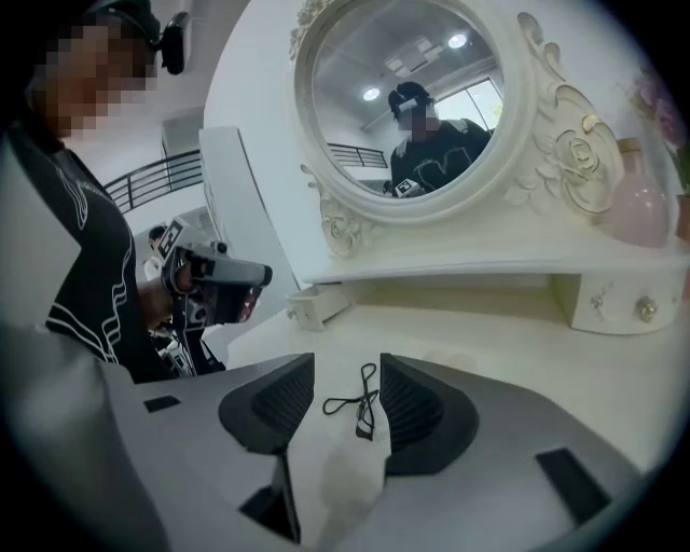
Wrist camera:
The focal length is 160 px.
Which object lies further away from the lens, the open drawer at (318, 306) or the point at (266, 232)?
That's the point at (266, 232).
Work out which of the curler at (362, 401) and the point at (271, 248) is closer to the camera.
The curler at (362, 401), I think.
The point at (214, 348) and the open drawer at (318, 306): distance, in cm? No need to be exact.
They're about 78 cm apart.
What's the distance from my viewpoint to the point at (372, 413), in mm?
About 133 mm.
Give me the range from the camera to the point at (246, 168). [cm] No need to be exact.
About 79 cm.
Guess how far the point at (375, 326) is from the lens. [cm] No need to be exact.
About 29 cm from the camera.
